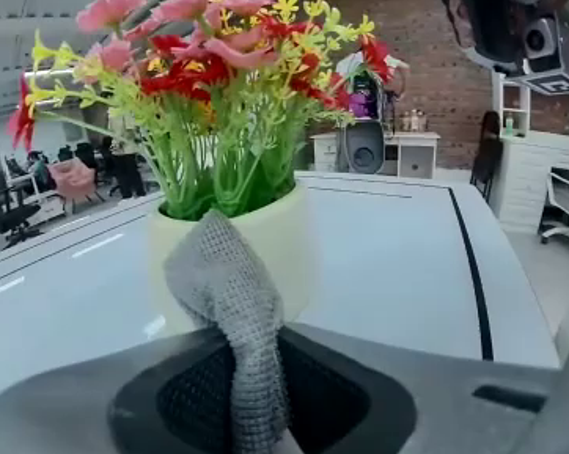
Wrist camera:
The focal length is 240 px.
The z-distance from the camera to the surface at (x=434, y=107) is 2.22 metres.
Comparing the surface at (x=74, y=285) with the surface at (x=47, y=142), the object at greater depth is the surface at (x=47, y=142).
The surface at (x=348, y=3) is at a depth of 2.05 metres.
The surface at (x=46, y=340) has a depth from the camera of 0.12 metres.
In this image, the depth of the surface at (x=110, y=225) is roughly 0.34 metres.
